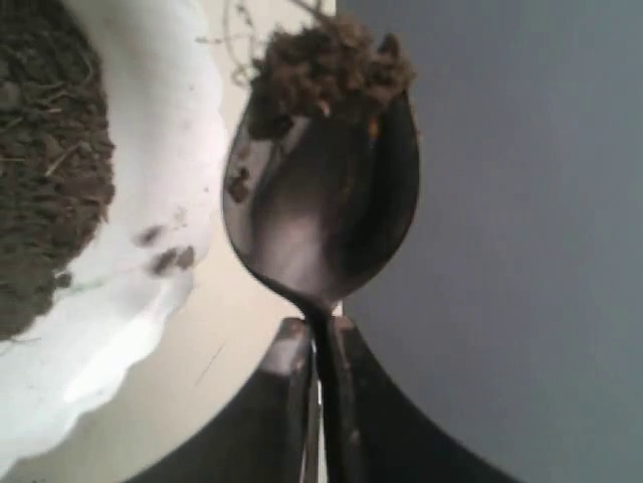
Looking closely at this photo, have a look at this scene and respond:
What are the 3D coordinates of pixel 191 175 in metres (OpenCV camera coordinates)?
(-0.033, -0.012, 0.128)

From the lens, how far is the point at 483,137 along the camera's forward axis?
1.800 feet

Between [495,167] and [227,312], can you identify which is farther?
[495,167]

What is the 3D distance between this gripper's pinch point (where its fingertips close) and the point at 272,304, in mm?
200

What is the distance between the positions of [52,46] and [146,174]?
0.116 feet

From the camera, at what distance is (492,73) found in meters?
0.516

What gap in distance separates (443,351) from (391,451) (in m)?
0.685

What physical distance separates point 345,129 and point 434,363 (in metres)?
0.689

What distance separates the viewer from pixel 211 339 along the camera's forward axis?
0.273 meters

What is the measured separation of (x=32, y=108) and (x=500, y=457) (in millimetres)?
799

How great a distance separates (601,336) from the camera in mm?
574

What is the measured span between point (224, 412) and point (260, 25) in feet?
0.741

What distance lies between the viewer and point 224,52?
24.3cm

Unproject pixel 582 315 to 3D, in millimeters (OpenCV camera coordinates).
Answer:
(302, 108, 576)

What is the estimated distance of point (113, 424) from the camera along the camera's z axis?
227 millimetres

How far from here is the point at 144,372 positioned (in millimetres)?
237

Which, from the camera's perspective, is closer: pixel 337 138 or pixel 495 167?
pixel 337 138

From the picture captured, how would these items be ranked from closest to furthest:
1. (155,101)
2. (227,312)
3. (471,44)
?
(155,101), (227,312), (471,44)

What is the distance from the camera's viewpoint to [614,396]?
597 mm

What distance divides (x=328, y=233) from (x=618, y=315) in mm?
561

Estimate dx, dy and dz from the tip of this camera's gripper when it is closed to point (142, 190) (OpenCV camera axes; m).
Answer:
(-0.046, -0.040, 0.009)

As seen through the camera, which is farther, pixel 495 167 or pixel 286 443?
pixel 495 167

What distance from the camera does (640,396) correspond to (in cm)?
57.9

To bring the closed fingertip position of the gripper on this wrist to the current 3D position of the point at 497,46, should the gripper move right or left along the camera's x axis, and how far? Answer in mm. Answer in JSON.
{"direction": "right", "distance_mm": 179}

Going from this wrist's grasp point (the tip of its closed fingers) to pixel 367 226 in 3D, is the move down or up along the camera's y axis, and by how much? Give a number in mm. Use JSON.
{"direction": "up", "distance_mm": 31}

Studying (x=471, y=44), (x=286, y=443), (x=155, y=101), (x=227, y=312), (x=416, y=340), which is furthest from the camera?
(x=416, y=340)

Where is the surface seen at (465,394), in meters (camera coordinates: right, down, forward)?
(0.211, 0.252, 0.725)
